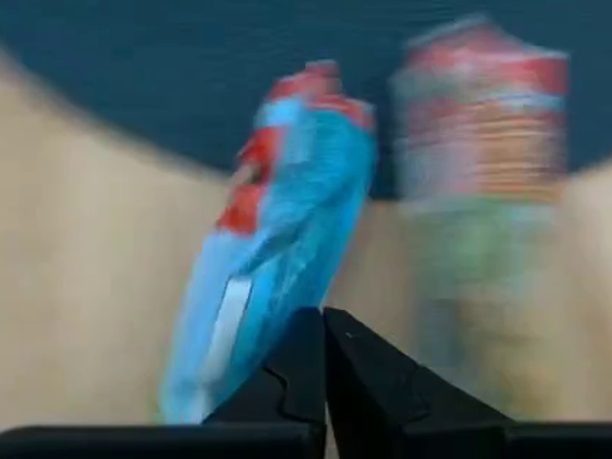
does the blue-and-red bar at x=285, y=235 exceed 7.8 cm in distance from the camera yes
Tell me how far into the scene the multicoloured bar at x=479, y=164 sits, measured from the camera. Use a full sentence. From the lens, the multicoloured bar at x=479, y=164 is about 12.8 cm away.
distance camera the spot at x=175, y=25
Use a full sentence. The spot at x=175, y=25 lies at roughly 14.6 cm from the camera.
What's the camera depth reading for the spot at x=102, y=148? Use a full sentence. The spot at x=102, y=148 sits 13.2 cm from the camera.
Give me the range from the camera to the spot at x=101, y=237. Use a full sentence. The distance from the camera to the spot at x=101, y=237 is 12.4 cm.
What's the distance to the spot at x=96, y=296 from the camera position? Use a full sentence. The spot at x=96, y=296 has a depth from the camera of 11.9 cm.
